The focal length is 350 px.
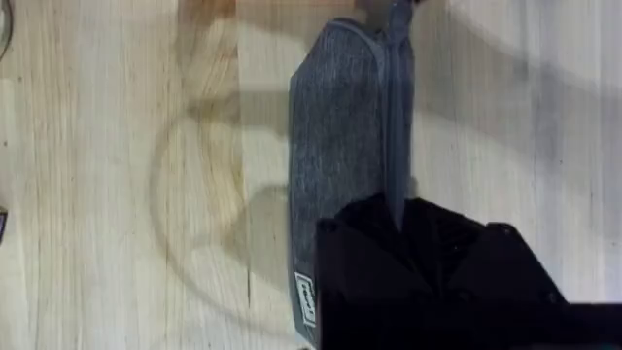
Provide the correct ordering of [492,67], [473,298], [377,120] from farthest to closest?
[492,67], [377,120], [473,298]

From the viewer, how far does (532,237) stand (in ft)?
0.918

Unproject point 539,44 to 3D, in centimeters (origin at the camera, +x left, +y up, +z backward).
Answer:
(-18.0, 10.5, -27.5)

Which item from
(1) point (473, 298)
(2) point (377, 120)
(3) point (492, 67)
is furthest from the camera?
(3) point (492, 67)

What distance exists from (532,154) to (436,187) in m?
0.079

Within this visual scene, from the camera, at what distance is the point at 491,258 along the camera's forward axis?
141 millimetres

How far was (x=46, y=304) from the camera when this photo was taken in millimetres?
289

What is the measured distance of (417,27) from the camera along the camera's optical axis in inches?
10.89

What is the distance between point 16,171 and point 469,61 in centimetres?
37.3

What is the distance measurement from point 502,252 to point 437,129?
153 mm

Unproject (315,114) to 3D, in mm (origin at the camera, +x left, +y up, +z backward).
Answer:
(-4, 38, -207)

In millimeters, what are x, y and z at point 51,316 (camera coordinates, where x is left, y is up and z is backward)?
(210, -113, -290)

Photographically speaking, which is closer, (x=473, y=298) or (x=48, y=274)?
(x=473, y=298)

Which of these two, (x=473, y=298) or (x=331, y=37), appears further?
(x=331, y=37)

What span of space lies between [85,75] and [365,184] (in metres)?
0.244

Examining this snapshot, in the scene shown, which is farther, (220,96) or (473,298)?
(220,96)

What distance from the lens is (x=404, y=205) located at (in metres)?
0.185

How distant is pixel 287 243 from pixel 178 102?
14.2cm

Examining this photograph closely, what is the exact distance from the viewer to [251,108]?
0.281 metres

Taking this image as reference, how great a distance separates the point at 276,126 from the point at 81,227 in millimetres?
178

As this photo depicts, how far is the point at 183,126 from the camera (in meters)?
0.283

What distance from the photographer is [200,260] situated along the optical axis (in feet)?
0.937

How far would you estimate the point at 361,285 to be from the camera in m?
0.130
